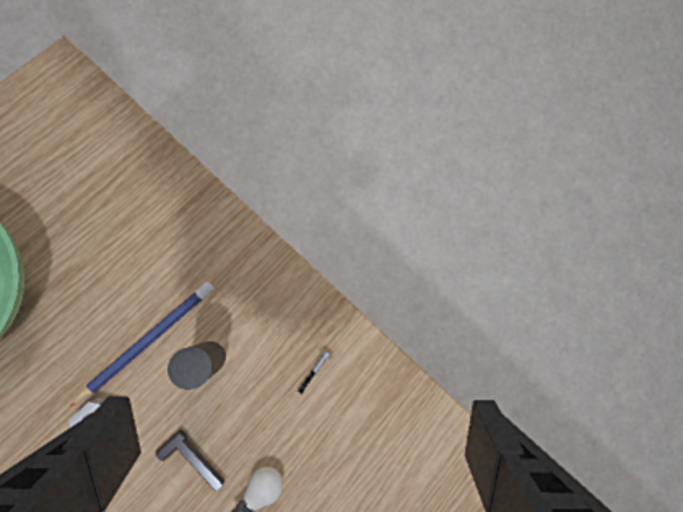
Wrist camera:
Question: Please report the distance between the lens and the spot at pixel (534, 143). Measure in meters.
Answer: 1.339 m

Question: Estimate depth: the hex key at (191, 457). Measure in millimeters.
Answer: 250 mm

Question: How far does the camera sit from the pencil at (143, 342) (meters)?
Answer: 0.258 m

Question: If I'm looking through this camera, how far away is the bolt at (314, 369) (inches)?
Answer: 10.8 in

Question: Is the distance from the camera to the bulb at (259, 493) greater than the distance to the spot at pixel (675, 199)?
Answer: no

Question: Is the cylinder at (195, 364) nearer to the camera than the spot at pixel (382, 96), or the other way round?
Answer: the cylinder at (195, 364)

